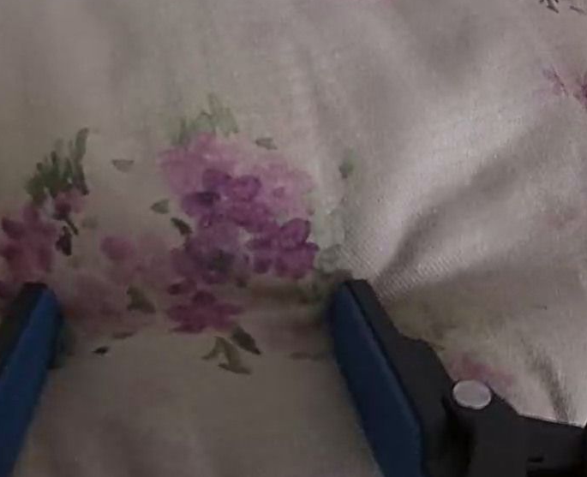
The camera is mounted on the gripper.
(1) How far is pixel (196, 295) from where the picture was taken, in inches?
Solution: 4.5
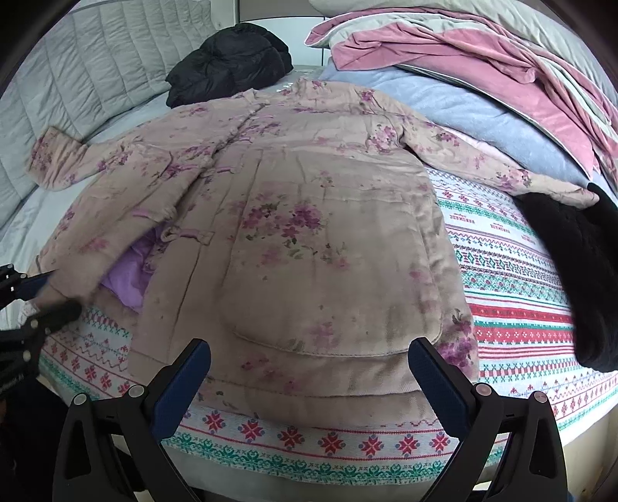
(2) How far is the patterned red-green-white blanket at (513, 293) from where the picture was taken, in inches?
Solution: 8.7
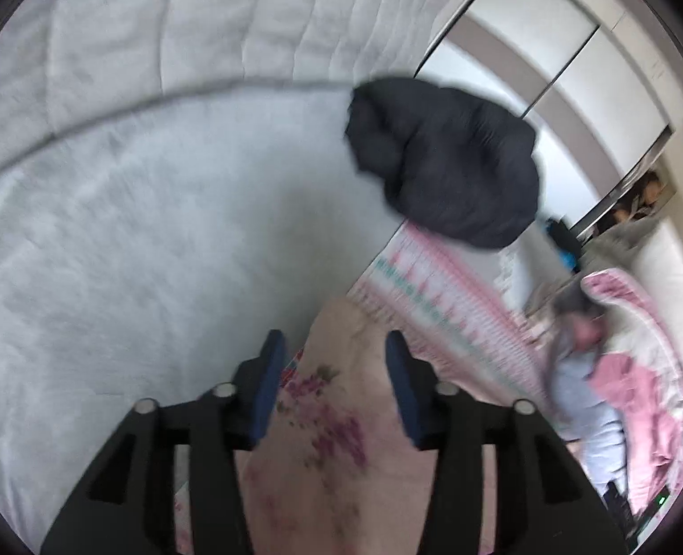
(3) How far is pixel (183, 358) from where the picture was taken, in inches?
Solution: 7.0
